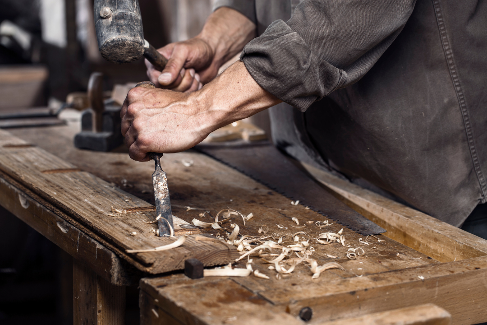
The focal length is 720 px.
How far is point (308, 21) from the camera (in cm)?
104.9
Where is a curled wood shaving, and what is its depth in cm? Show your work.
Pixel: (162, 248)
Endpoints: (127, 252), (186, 240)
Size in pixels = √((186 - 127)² + (252 - 240)²) = 60 px
Real size ≈ 7.8 cm
Depth = focal length × real size / size in pixels = 720 × 7.8 / 60 = 93.6 cm
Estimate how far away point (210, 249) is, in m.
0.94
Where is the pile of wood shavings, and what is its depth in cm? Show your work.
Pixel: (271, 244)
Endpoints: (192, 222), (363, 254)
Size in pixels = √((363 - 192)² + (254 - 222)²) = 174 px
Real size ≈ 24.1 cm
Depth = focal length × real size / size in pixels = 720 × 24.1 / 174 = 99.7 cm
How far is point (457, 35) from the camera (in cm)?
116.1
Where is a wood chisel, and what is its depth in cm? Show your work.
Pixel: (160, 189)
Endpoints: (145, 81), (169, 234)
Size in pixels = √((169 - 145)² + (234 - 81)²) = 155 px
Real size ≈ 22.3 cm
Depth = focal length × real size / size in pixels = 720 × 22.3 / 155 = 103.6 cm
